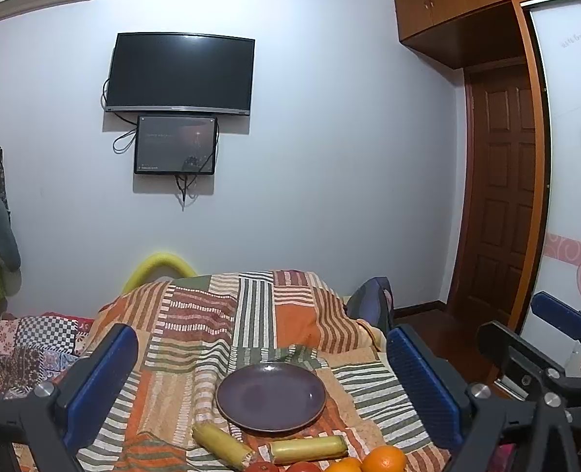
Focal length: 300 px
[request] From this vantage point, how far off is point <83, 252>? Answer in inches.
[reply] 50.1 in or so.
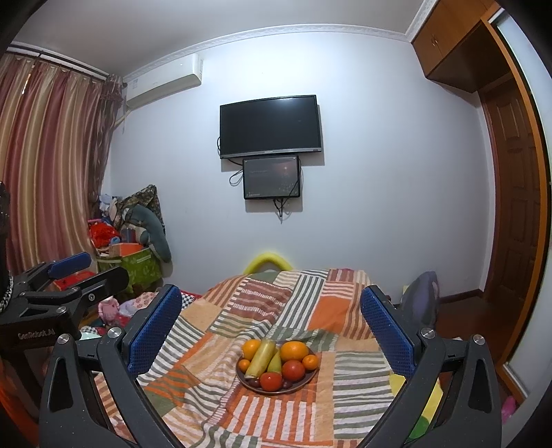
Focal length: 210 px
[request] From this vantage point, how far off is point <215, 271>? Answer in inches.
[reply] 66.3 in or so.
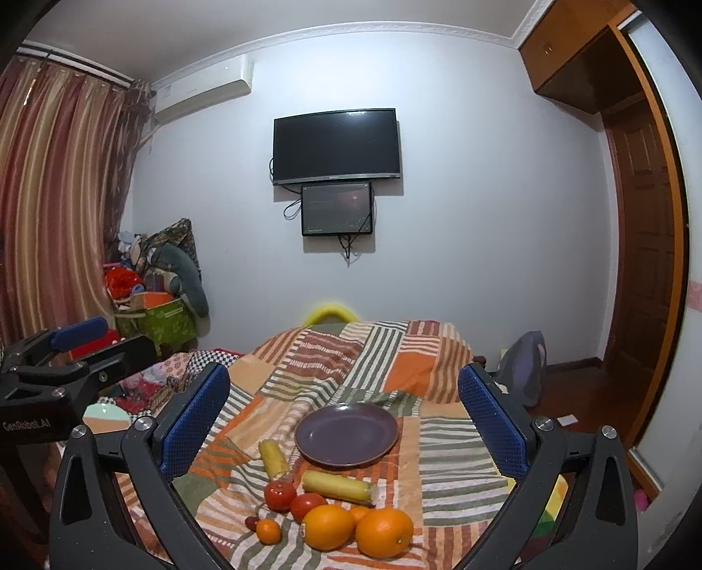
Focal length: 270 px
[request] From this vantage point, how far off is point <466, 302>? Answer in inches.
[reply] 59.3 in or so.
